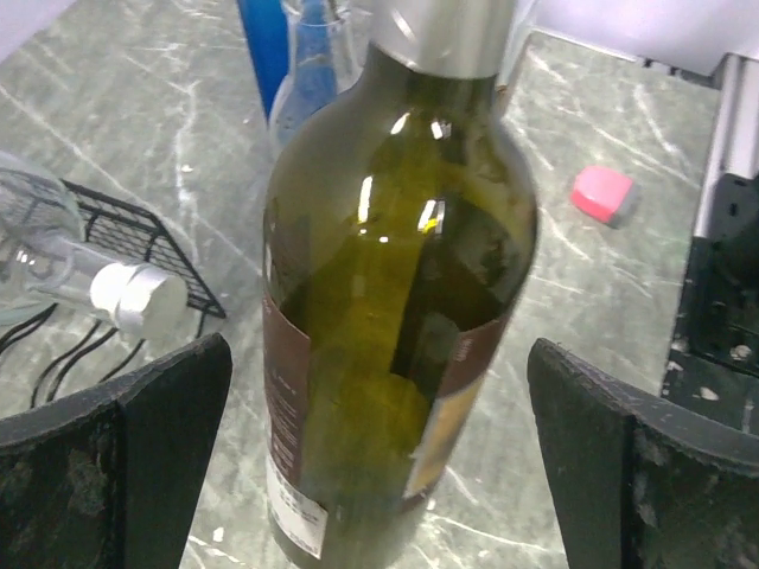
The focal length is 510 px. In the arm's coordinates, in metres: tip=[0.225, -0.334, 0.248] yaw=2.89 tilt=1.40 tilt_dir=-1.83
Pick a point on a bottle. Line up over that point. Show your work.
Bottle: at (401, 219)
Going straight down, the gripper lands at: (377, 347)
Offset right in the picture ≈ 0.005 m
Offset up in the picture ≈ 0.008 m
Picture right, in the arm's axes = (cos(yaw), sin(yaw)) = (cos(2.89), sin(2.89)) = (-0.969, 0.249)
Picture up, in the arm's axes = (-sin(yaw), cos(yaw)) = (-0.249, -0.969)
Move = offset right × picture right + offset up × picture up = 0.005 × (-0.969, 0.249) + 0.008 × (-0.249, -0.969) = (-0.007, -0.007) m
Goal = tip + move = (0.225, -0.334) + (-0.007, -0.007) = (0.218, -0.341) m
Length of the move = √((-0.007)² + (-0.007)²) = 0.010 m
Lined up already (within 0.02 m)? 0.010 < 0.02, so yes
